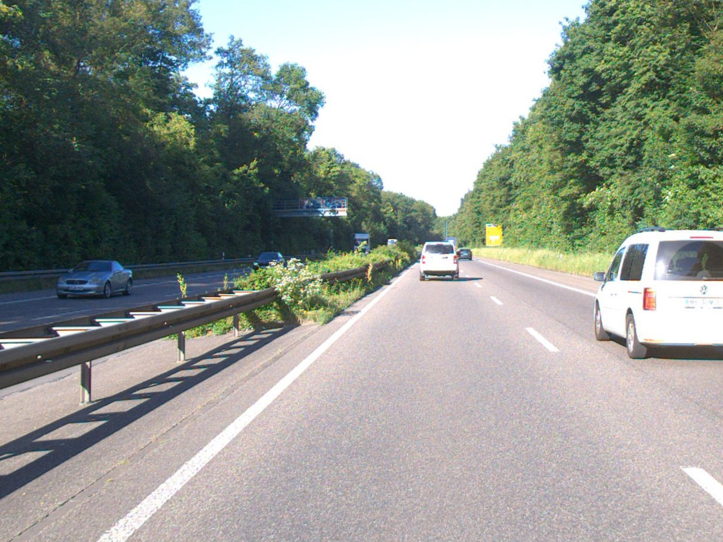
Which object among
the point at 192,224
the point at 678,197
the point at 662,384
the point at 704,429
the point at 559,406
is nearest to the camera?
the point at 704,429

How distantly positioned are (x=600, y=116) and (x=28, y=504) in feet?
198

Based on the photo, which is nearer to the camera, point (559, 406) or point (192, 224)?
point (559, 406)

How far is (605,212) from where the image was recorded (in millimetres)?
65726

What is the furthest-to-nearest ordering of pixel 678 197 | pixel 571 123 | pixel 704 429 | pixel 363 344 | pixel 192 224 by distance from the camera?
pixel 192 224, pixel 571 123, pixel 678 197, pixel 363 344, pixel 704 429

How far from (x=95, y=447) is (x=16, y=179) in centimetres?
3394

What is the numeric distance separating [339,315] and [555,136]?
5448 centimetres

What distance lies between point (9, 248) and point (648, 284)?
118ft

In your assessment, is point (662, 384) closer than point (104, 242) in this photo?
Yes

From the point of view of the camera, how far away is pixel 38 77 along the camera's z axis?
43.2m

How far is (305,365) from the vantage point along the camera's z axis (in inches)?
486

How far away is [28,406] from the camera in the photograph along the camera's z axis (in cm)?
1128

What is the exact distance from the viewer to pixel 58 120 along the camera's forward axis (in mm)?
42816

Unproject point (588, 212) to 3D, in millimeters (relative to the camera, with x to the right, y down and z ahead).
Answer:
(16677, -4064, 68921)

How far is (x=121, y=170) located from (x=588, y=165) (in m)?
32.0

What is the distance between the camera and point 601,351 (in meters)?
14.0

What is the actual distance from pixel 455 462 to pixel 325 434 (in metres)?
1.45

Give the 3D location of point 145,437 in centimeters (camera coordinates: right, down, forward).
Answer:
(-175, 129, 804)

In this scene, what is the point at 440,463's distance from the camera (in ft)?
22.4

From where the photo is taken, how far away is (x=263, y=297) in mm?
19505

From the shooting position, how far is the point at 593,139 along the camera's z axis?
65.3 meters

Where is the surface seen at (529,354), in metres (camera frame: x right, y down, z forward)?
(2.42, 1.15, 13.68)
